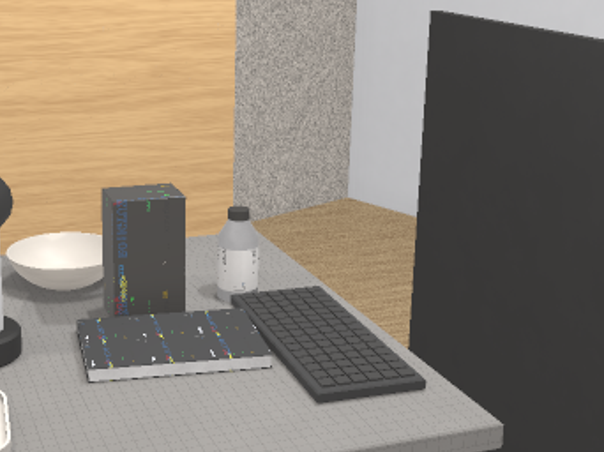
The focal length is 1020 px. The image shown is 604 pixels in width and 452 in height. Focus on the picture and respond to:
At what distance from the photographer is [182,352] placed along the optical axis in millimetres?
1192

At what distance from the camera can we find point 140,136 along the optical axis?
5.645 feet

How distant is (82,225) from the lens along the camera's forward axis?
1723mm

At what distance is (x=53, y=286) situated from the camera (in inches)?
54.38

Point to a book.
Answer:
(170,345)

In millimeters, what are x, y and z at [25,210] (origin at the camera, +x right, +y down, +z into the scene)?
(-461, -24, 1674)

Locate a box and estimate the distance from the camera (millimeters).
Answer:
(143, 249), 1284 millimeters

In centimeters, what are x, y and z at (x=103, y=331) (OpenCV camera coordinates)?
(-24.2, 12.9, 123.8)

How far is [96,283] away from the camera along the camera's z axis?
56.63 inches

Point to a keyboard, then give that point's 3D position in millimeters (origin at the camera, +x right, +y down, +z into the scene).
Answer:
(325,345), at (27, 141, 1231)

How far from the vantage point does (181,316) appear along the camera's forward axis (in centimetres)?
129.2

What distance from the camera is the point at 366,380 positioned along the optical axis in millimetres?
1148

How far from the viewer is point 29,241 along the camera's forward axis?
4.821ft
